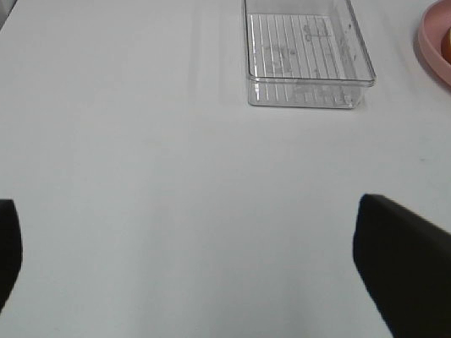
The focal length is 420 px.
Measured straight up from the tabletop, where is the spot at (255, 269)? 0.000 metres
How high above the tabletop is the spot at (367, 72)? 0.042 metres
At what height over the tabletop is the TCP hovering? 0.241 metres
